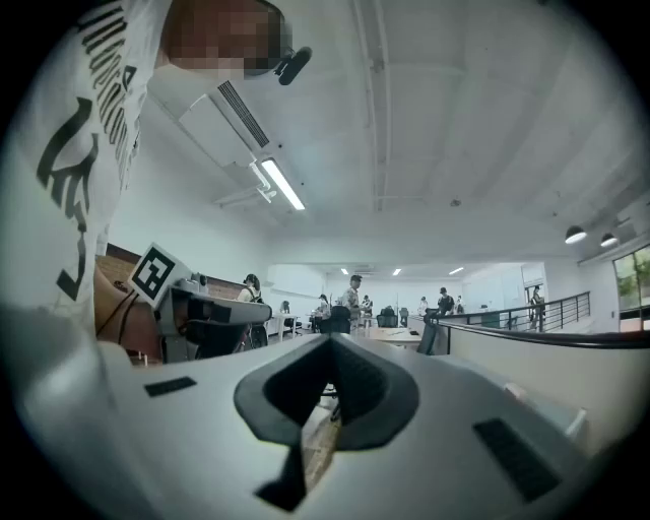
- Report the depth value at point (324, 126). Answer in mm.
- The depth is 1754 millimeters.
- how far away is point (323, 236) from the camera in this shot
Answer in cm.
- Approximately 378.9 centimeters.
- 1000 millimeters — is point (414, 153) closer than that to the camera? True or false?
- False.
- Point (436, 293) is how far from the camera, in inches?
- 191.2 inches.
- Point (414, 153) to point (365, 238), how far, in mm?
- It comes to 1995 millimeters.
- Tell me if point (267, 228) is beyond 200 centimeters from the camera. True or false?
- True.
